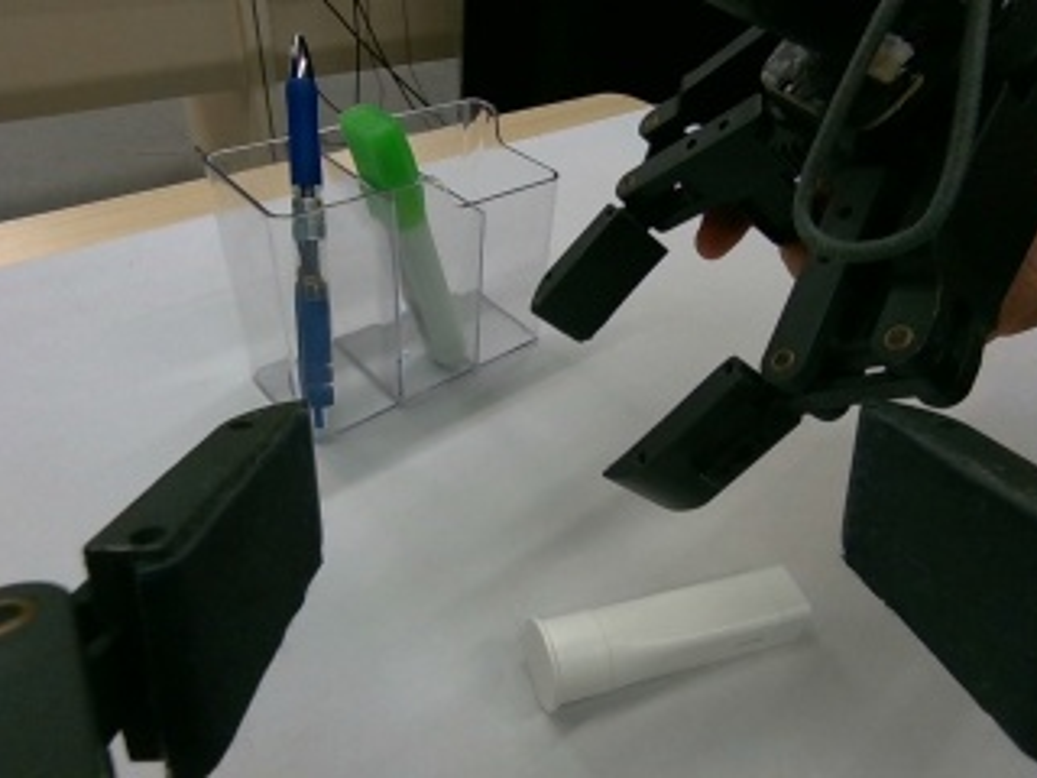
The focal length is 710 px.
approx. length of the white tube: 9.1 cm
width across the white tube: 2.3 cm
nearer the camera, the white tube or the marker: The white tube
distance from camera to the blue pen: 22.8 cm
